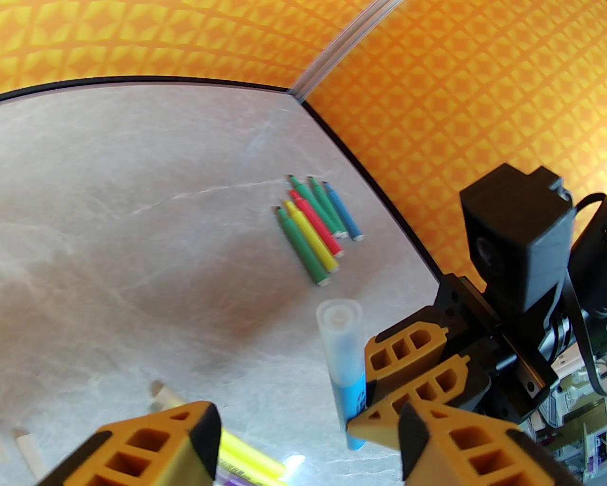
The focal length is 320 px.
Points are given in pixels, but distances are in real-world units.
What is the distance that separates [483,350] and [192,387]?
8.70 inches

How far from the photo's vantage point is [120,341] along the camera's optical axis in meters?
0.221

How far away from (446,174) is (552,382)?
640 millimetres

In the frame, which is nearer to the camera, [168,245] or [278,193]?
[168,245]

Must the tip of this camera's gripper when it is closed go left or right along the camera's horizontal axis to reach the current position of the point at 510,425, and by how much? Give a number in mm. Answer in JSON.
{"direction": "right", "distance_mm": 62}

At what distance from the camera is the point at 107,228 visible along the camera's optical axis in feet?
0.855

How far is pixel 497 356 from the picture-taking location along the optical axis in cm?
12.8

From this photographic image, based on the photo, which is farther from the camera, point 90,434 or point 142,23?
point 142,23

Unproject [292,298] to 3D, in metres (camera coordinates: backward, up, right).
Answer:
(-0.370, -0.050, -0.011)

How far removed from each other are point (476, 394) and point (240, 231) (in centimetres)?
30.9

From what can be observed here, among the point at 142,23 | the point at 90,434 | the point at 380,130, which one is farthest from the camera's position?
the point at 380,130

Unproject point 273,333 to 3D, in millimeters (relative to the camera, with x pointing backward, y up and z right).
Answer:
(-325, -81, -30)

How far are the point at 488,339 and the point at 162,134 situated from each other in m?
0.419

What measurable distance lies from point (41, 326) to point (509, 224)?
0.974 ft

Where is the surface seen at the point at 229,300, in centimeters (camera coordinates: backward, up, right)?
(-31.3, -4.5, -7.3)

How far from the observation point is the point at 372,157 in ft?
2.453

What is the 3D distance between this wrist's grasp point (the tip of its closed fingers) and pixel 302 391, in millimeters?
234

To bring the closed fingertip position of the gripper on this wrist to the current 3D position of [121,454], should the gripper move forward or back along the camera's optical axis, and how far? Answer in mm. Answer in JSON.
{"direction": "back", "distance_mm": 39}

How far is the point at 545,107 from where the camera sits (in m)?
0.468

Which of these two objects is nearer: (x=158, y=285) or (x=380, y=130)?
(x=158, y=285)

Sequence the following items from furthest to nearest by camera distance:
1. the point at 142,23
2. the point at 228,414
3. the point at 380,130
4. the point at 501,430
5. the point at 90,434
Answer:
the point at 380,130 > the point at 142,23 > the point at 228,414 > the point at 90,434 > the point at 501,430

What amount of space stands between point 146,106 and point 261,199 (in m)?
0.226

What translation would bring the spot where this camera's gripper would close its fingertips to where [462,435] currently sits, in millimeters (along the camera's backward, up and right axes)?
(23, -4, 49)

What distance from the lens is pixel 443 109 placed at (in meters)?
0.611

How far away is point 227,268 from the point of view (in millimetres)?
333

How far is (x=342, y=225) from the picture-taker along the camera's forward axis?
0.499 metres

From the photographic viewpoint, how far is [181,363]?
24.7 cm
